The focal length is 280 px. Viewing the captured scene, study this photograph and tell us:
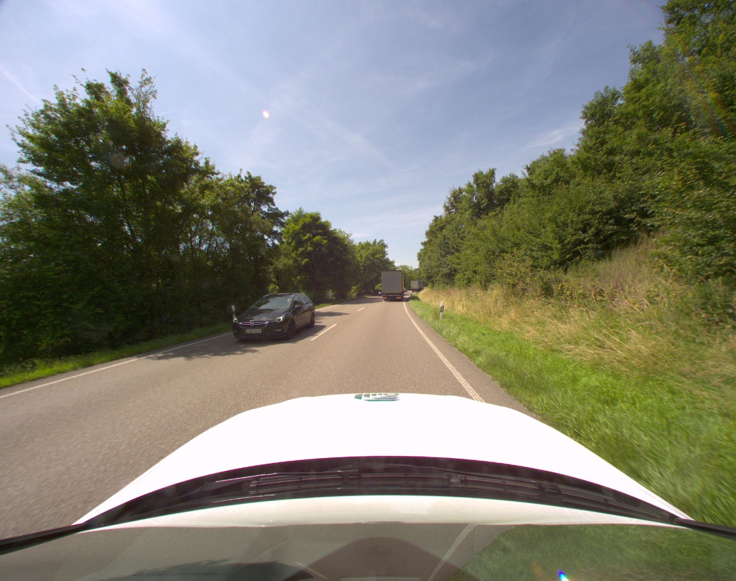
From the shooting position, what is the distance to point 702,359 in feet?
11.0

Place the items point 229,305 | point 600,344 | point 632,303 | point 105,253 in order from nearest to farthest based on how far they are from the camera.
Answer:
point 600,344 < point 632,303 < point 105,253 < point 229,305

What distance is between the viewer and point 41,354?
710cm

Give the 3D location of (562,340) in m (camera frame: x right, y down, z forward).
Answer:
(4.01, 1.07, 5.82)

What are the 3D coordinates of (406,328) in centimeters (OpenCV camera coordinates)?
(133, 157, 1104)

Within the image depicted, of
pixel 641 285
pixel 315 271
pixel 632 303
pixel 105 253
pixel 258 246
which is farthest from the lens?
pixel 315 271

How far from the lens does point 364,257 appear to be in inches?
2401

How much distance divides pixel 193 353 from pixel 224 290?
904cm

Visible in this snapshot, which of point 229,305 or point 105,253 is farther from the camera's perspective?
point 229,305

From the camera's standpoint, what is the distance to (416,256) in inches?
2415

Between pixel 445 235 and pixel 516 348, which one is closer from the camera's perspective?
pixel 516 348

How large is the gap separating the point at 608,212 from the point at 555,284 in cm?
387

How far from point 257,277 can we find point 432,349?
636 inches

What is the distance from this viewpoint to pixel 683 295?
17.5 ft

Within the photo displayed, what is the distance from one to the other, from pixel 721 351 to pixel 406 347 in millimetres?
5373

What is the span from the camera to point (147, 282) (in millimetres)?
10368

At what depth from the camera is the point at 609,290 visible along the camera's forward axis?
8.22 meters

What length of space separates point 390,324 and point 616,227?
9.60 meters

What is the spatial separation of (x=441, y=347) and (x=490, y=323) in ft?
12.2

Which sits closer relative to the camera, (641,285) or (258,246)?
(641,285)

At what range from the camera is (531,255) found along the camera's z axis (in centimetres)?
1300

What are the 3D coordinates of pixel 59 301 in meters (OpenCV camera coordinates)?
(-8.70, 0.35, 7.64)

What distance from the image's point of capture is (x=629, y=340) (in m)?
4.38
